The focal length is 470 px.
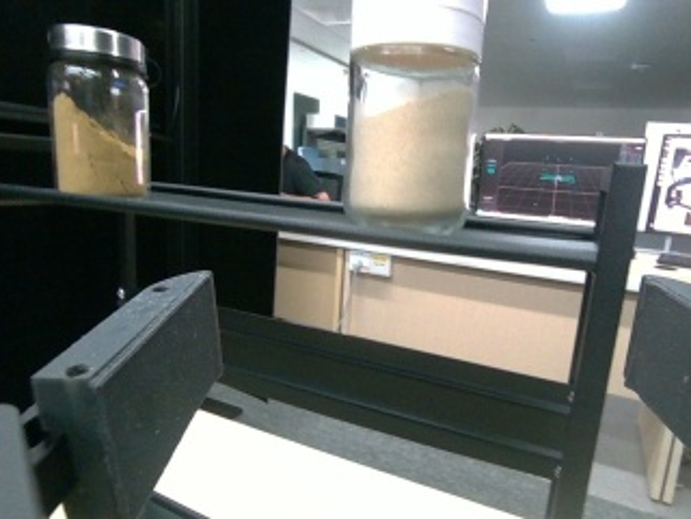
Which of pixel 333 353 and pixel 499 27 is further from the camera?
pixel 499 27

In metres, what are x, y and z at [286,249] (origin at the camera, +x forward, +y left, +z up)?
(1.929, 0.237, 0.039)

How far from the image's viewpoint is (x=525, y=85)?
4695 millimetres

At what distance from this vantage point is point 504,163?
2037 mm

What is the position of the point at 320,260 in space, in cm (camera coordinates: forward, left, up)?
(184.7, 9.3, -0.4)

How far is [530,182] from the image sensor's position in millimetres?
1995

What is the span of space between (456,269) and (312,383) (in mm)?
1300

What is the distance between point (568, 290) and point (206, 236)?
113.8cm

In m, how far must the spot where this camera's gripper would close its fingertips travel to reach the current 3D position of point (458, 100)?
0.11

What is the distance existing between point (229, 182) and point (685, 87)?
172.57 inches

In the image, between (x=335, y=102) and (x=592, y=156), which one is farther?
(x=335, y=102)

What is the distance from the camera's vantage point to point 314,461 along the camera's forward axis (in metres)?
0.52

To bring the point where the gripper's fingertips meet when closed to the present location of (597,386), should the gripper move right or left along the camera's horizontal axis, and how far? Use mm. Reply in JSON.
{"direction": "right", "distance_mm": 65}

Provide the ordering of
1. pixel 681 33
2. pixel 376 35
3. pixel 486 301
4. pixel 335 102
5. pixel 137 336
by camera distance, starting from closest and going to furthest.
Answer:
pixel 137 336, pixel 376 35, pixel 486 301, pixel 681 33, pixel 335 102

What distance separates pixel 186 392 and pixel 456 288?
151.0 centimetres

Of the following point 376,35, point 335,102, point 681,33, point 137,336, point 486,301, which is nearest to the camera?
point 137,336

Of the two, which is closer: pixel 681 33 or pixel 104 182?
pixel 104 182

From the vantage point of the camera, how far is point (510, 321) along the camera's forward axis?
4.784 ft

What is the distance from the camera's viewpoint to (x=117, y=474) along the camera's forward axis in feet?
0.21

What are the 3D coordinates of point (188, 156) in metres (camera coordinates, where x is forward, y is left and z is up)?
(1.444, 0.467, 0.308)

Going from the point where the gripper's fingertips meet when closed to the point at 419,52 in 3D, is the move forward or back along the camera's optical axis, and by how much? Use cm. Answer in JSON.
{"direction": "forward", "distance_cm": 7.2}

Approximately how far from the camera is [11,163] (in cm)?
114.4

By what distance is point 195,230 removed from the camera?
4.983 feet

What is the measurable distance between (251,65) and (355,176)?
1497 mm

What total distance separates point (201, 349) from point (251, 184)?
157.9cm

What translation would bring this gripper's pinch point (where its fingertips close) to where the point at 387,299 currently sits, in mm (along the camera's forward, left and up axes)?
(1586, -138, -138)

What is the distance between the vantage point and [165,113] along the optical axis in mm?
1399
